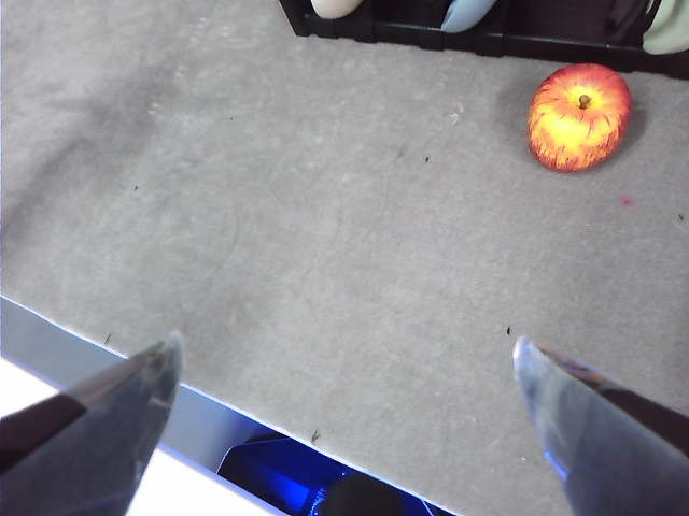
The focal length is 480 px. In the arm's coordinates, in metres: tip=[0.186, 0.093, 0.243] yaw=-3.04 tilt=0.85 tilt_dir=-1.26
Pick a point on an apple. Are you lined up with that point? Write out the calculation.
Apple: at (579, 110)
Going straight down, the gripper lands at: (427, 438)
Offset right in the picture ≈ 0.123 m
Offset up in the picture ≈ 0.205 m
Picture right, in the arm's axes = (cos(yaw), sin(yaw)) = (cos(-3.04), sin(-3.04)) = (-0.995, -0.101)
Picture up, in the arm's axes = (-sin(yaw), cos(yaw)) = (0.101, -0.995)
Move = offset right × picture right + offset up × picture up = 0.123 × (-0.995, -0.101) + 0.205 × (0.101, -0.995) = (-0.102, -0.216) m
Target = tip + move = (0.186, 0.093) + (-0.102, -0.216) = (0.084, -0.123) m
Distance to move = √((-0.102)² + (-0.216)²) = 0.239 m
Lined up (within 0.02 m)? 0.239 ≥ 0.02, so no
